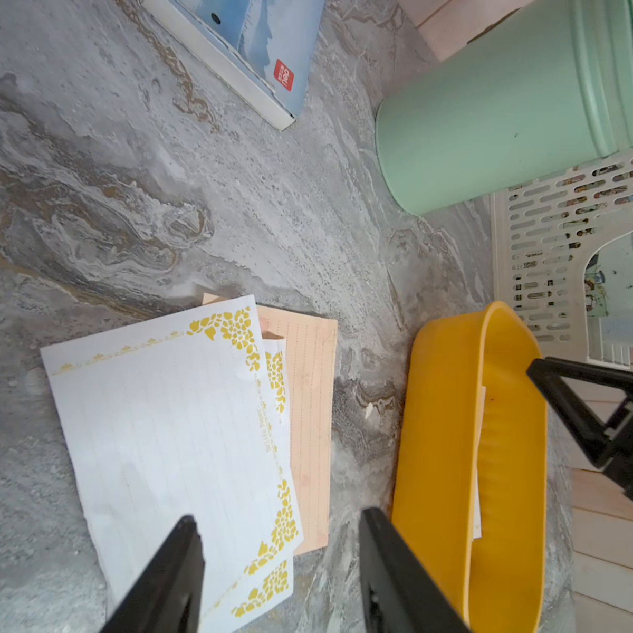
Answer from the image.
Q1. Please say whether the stationery paper at (309, 333) lies to the right of the robot's hand. Return a boolean.
A1. true

